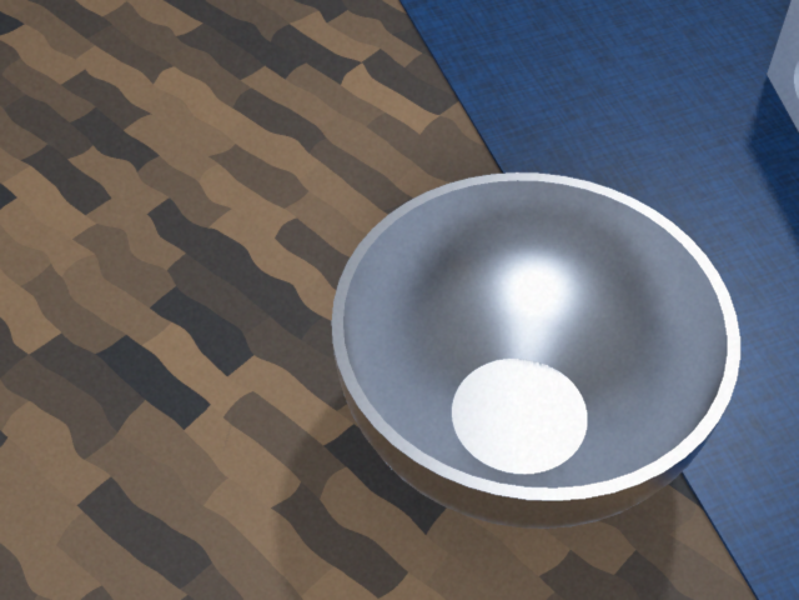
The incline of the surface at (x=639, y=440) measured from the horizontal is 40 deg.
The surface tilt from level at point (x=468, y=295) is 42 deg.
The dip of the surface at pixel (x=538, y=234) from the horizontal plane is 69 deg.
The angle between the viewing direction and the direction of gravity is 38 deg.
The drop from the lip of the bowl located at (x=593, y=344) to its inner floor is 0.057 m.
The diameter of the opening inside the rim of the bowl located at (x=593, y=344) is 0.123 m.
